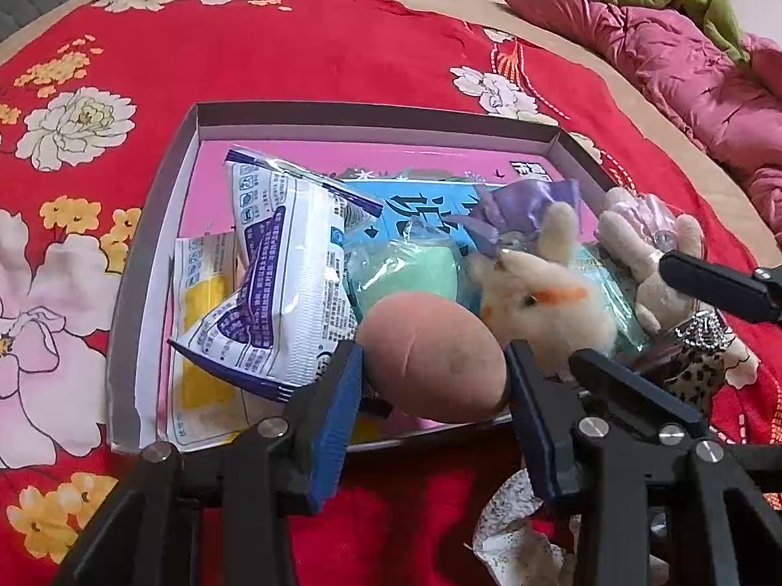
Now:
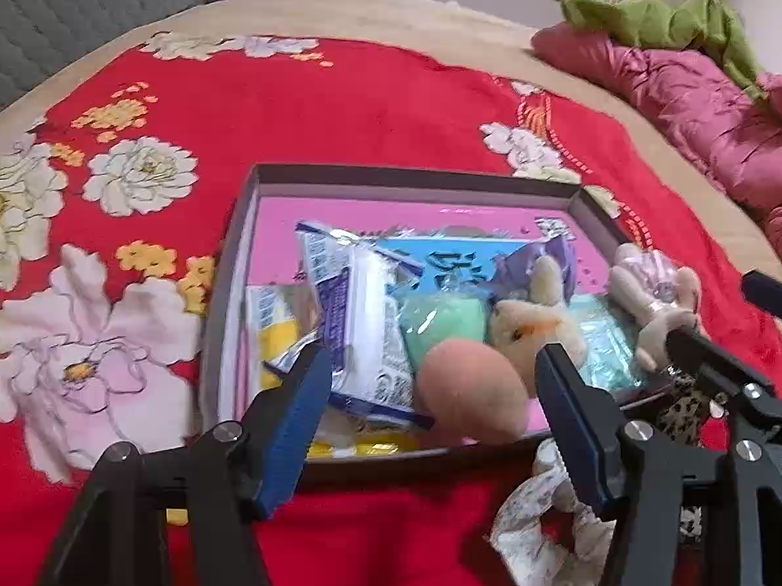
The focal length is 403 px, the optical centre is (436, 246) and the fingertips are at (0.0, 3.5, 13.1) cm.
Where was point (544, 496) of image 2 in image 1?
[533, 493]
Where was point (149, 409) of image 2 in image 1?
[61, 389]
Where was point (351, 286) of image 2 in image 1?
[285, 232]
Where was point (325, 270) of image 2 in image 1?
[256, 210]
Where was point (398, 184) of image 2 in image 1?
[356, 122]
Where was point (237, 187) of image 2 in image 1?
[174, 130]
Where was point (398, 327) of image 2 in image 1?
[346, 286]
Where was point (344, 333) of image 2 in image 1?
[272, 292]
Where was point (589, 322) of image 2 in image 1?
[581, 275]
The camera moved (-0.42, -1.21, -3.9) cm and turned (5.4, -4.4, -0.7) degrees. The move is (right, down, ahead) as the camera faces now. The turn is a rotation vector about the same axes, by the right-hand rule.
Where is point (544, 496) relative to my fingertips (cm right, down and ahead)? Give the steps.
In image 1: (533, 493)
Lens distortion: too large to triangulate
Depth ≈ 14.0 cm
Right of the camera ≈ 4.5 cm
Down from the camera ≈ 10.4 cm
Offset = (right, down, depth) - fingertips = (4.5, 10.4, 14.0) - (0.0, 3.5, 13.1) = (4.5, 6.9, 0.9) cm
Would closing now pinch that exact spot? no
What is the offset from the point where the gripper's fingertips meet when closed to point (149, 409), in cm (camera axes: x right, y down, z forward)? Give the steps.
In image 1: (61, 389)
Lens distortion: too large to triangulate
Depth ≈ 14.2 cm
Right of the camera ≈ -13.4 cm
Down from the camera ≈ 7.6 cm
Offset = (right, down, depth) - fingertips = (-13.4, 7.6, 14.2) - (0.0, 3.5, 13.1) = (-13.4, 4.1, 1.1) cm
Would closing now pinch that exact spot? no
